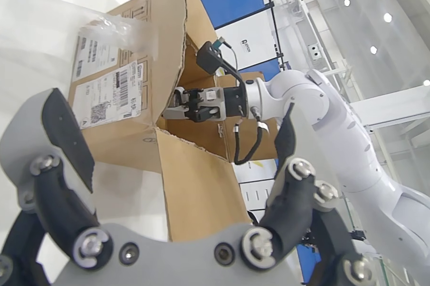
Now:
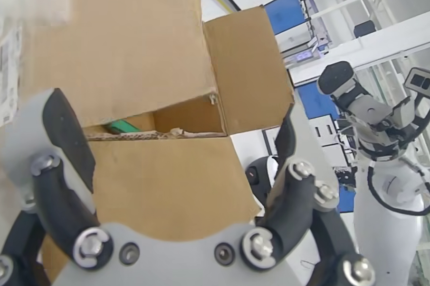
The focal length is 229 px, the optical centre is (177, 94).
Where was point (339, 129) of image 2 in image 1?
hidden
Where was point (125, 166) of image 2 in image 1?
[185, 156]
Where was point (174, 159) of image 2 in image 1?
[205, 163]
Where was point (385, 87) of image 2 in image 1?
hidden
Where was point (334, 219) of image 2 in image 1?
on the gripper
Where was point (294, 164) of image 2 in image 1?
on the gripper
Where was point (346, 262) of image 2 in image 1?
on the gripper
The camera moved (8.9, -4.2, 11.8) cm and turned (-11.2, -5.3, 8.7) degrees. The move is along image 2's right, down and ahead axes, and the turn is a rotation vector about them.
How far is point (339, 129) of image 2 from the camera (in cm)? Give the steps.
Match in image 1: hidden, so can't triangulate
Depth by eye ≈ 254.5 cm
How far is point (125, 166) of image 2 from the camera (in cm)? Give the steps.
Match in image 1: (185, 156)
Lens distortion: small
With the camera's turn undone = (185, 156) rotated by (11.2, 5.3, -8.7) degrees = (211, 107)
Parallax in x = 211 - 125 = 86 px
Pixels from centre = 211 - 177 = 34 px
Depth = (focal length × move right - pixels from centre × move ahead) / parallax = (229 × 8.9 - 34 × 11.8) / 86 = (2038.1 - 401.2) / 86 = 1636.9 / 86 = 19.0 cm
